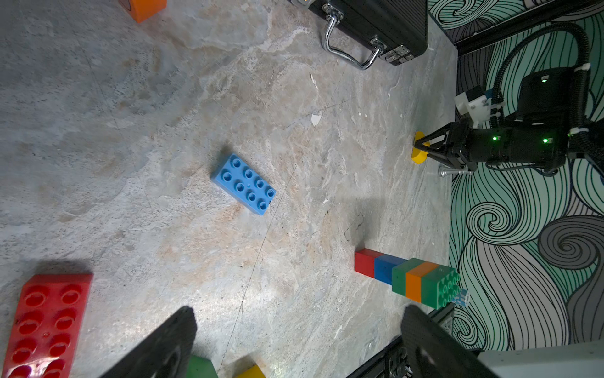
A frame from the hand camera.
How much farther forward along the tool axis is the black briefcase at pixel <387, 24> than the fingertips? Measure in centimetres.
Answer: 31.5 cm.
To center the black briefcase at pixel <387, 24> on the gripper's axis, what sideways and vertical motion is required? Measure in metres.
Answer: It's 0.129 m right and 0.154 m up.
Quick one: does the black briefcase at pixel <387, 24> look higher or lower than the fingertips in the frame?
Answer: In the frame, the black briefcase at pixel <387, 24> appears higher than the fingertips.
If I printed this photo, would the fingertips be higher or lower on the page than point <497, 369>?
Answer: In the photo, the fingertips appear higher than point <497, 369>.
